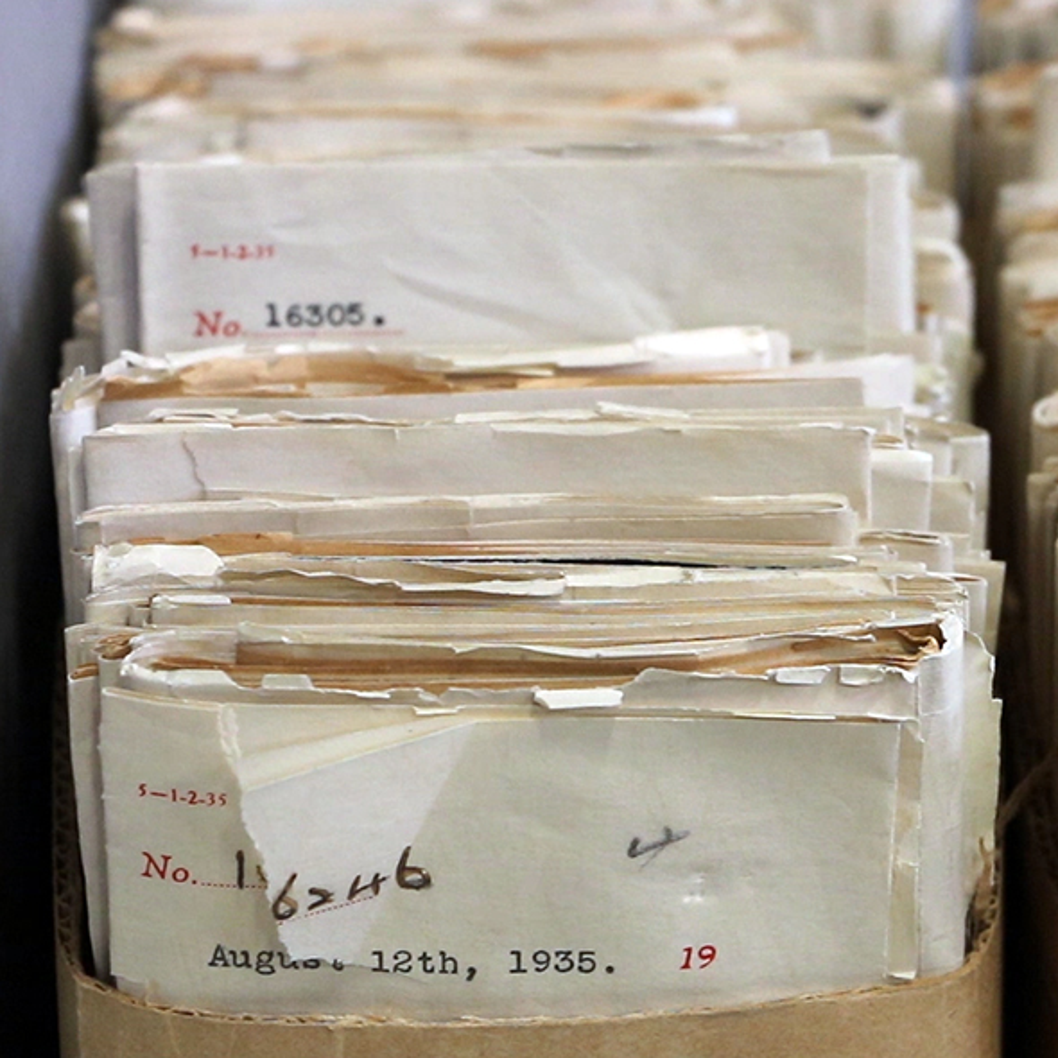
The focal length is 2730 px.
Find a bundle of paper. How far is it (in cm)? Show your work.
Location: (565, 732)
Opposite edges: (85, 789), (996, 768)
Size in pixels = √((996 − 85)² + (789 − 768)²) = 911 px
Actual size ≈ 10.2 cm
Depth = focal length × actual size ÷ size in pixels = 2730 × 10.2 ÷ 911 = 30.6 cm
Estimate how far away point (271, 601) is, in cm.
31.4
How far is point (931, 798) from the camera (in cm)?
31.1
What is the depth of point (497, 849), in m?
0.305
